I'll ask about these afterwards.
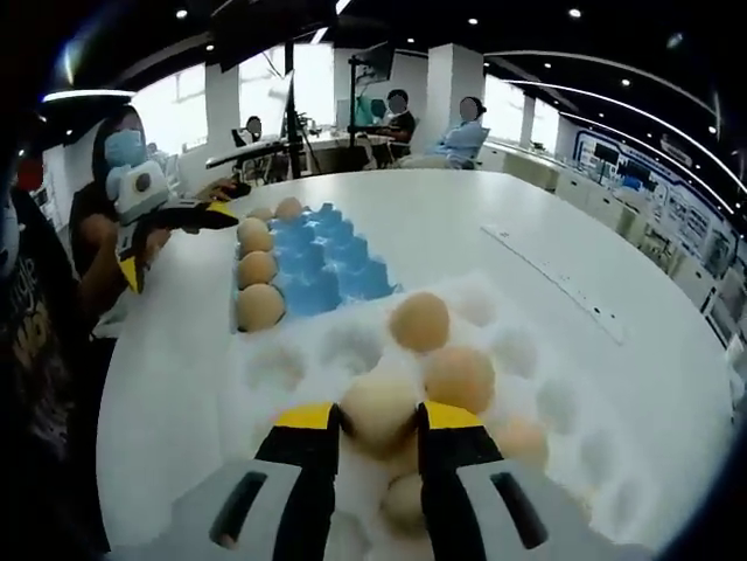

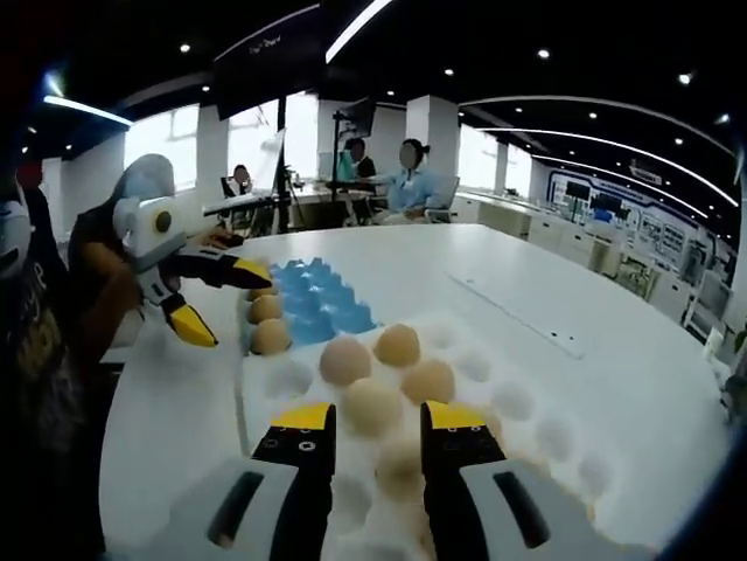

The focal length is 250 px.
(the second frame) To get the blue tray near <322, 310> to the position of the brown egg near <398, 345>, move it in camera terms 8.1cm to the right, 2.5cm down and 6.3cm back.
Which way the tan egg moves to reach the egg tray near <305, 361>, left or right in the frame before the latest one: left.
